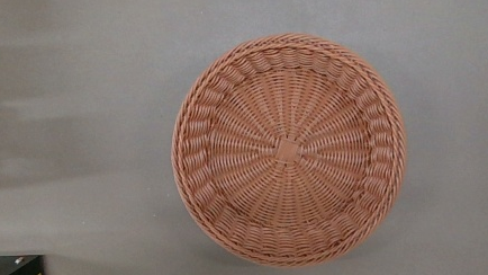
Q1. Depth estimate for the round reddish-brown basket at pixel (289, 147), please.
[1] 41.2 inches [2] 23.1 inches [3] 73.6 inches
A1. [2]

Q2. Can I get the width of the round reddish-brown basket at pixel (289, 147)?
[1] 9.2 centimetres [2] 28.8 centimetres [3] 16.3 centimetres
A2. [2]

